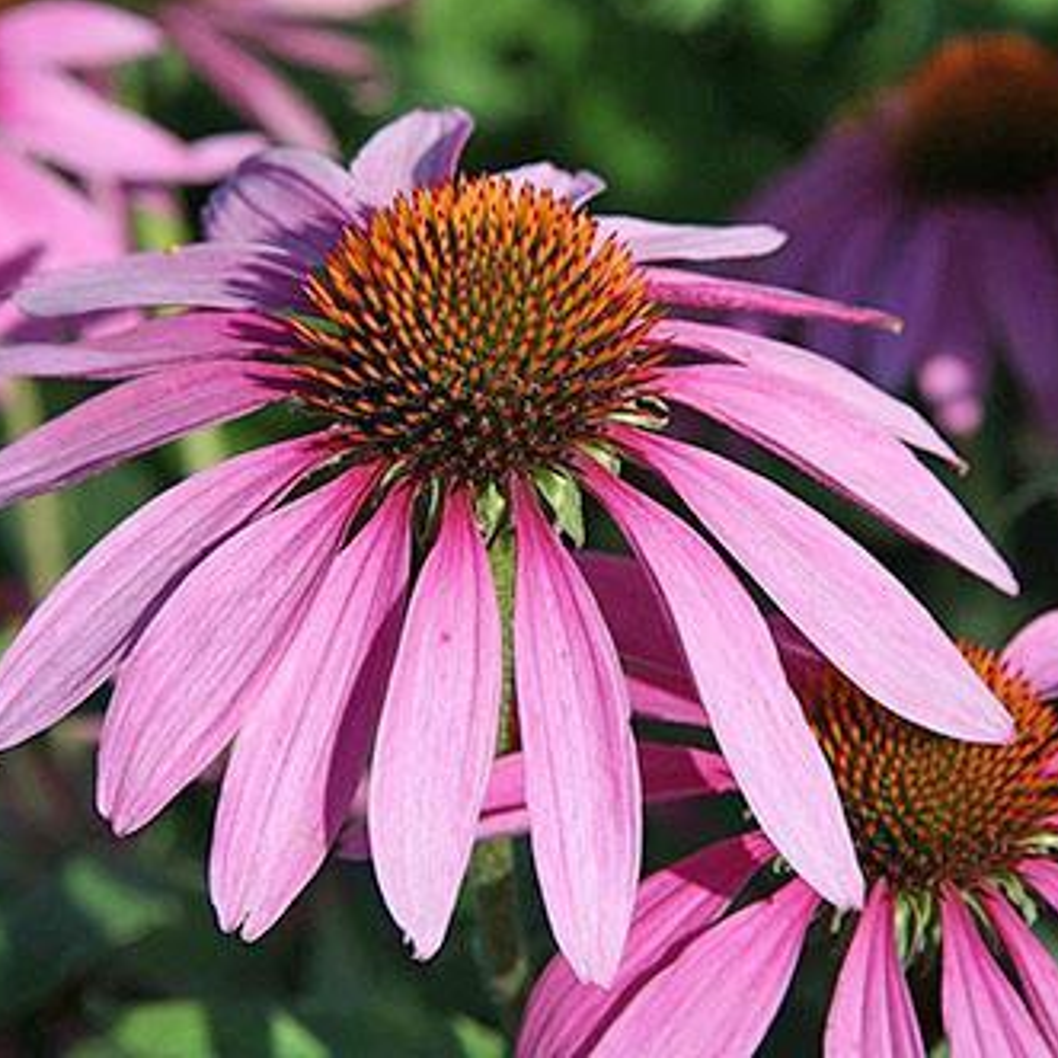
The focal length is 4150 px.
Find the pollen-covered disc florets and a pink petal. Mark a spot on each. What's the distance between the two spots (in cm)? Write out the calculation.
Pollen-covered disc florets: pixel (477, 334), depth ≈ 39.1 cm
Pink petal: pixel (576, 752), depth ≈ 35.9 cm
Difference in the image plane ≈ 3.8 cm
Depth difference = 39.1 - 35.9 = 3.2 cm
Distance = √(difference in the image plane² + depth difference²) = √(3.8² + 3.2²) = 5.0 cm
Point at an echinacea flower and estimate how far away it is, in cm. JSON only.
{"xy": [452, 458], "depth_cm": 38.5}
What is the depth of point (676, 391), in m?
0.386
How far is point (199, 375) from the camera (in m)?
0.387
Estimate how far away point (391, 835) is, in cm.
35.2
